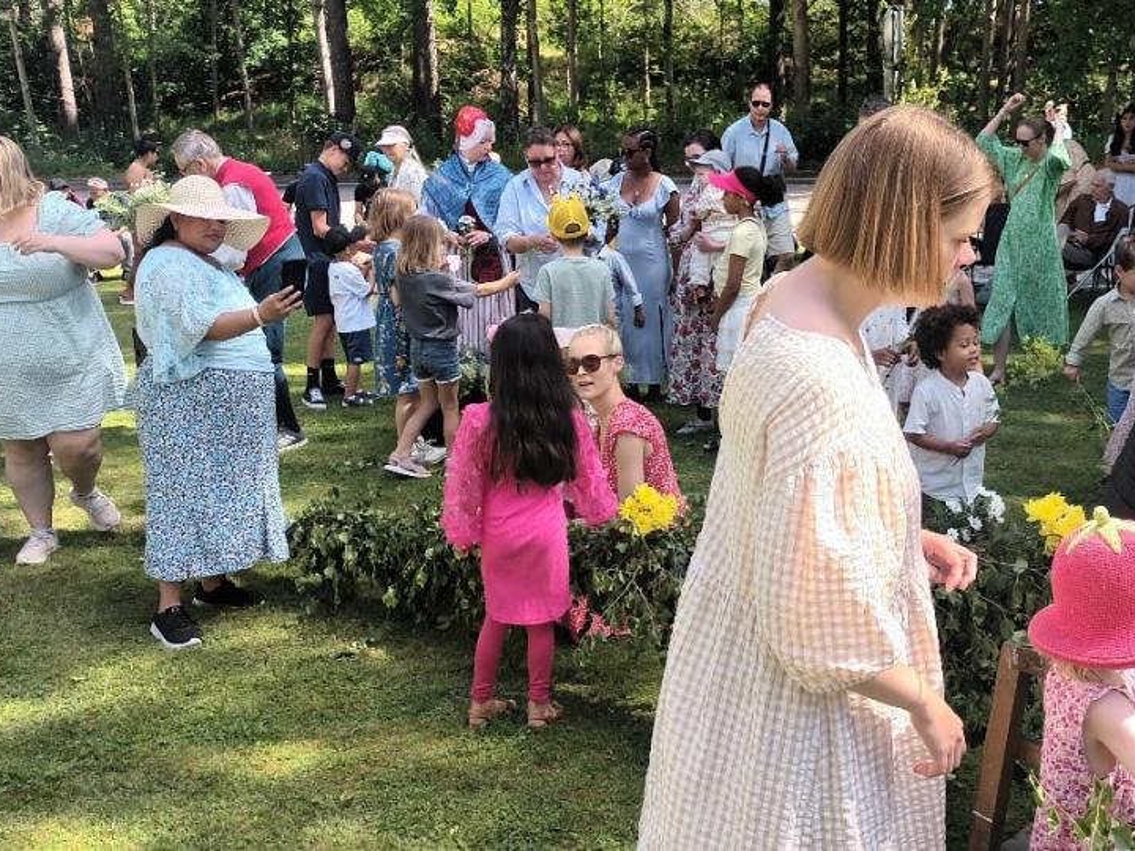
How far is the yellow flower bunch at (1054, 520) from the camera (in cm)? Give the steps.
Edges: (1043, 550), (1086, 510)
Physical size ≈ 15.3 cm
Size in the image = √((1086 - 1043)² + (550 - 510)²) = 59 px
Focal length ≈ 1440 px
Distance = focal length · physical size / size in the image = 1440 · 15.3 / 59 = 373.4 cm
